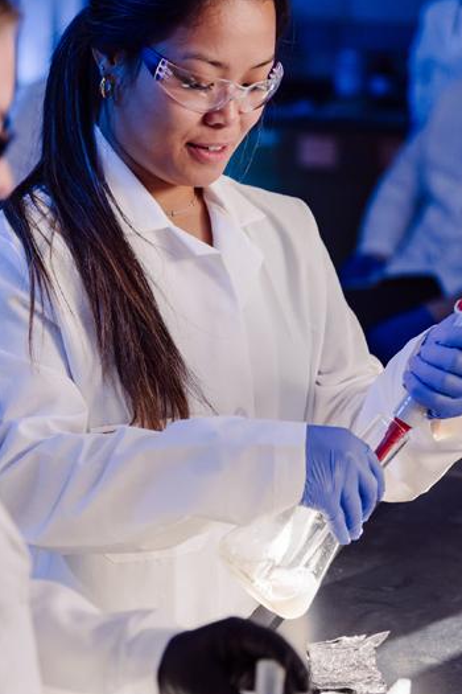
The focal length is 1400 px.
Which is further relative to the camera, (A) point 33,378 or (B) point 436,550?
(B) point 436,550

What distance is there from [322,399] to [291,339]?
0.41 feet

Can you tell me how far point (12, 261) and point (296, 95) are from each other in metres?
5.42

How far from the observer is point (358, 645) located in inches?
65.2

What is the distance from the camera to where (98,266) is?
1.86m

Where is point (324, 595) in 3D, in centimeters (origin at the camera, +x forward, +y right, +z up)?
(186, 12, -33)

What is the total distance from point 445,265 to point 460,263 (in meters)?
0.06

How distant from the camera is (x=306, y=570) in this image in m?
1.68

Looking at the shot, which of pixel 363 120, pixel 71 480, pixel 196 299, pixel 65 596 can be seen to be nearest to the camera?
pixel 65 596

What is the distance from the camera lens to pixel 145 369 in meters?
1.85

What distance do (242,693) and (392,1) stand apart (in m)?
6.36

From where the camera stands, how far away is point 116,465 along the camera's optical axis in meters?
1.67

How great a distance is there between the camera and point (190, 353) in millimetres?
1969

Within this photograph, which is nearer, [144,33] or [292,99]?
[144,33]

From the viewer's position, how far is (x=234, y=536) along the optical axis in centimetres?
167

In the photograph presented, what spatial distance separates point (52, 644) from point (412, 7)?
250 inches

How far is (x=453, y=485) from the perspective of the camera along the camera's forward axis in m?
2.39

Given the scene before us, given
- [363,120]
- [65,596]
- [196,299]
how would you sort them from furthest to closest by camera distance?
1. [363,120]
2. [196,299]
3. [65,596]

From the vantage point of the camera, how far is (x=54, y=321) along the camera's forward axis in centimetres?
182

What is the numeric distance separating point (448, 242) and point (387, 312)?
0.40m

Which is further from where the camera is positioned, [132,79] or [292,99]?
[292,99]

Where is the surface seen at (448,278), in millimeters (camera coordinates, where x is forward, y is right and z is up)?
(4853, 745, 235)

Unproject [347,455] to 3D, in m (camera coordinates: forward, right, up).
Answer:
(1.64, 0.14, -0.13)
